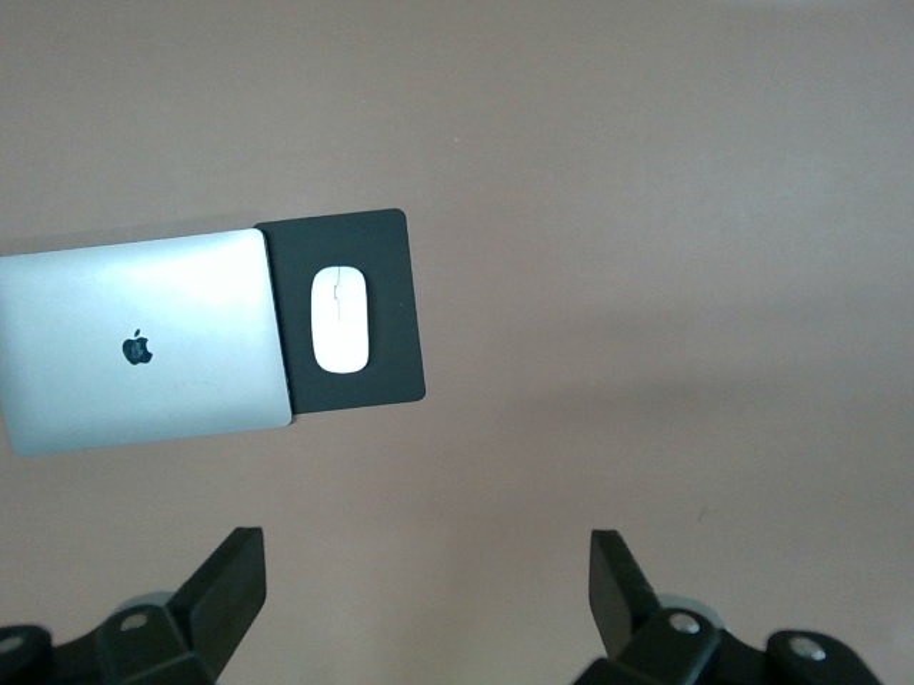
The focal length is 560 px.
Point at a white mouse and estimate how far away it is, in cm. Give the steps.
Pixel: (337, 288)
Opposite edges: (339, 266), (339, 373)
Size in the image = 373 − 266 = 107 px
Physical size ≈ 11.3 cm
Distance = focal length × physical size ÷ size in the image = 560 × 11.3 ÷ 107 = 59.1 cm
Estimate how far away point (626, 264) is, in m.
0.60
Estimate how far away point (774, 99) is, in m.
0.58
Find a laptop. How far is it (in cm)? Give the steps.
Pixel: (134, 341)
Opposite edges: (127, 245), (149, 442)
Size in the image = √((149 − 127)² + (442 − 245)²) = 198 px
Physical size ≈ 20.9 cm
Distance = focal length × physical size ÷ size in the image = 560 × 20.9 ÷ 198 = 59.1 cm
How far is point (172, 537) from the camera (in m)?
0.62
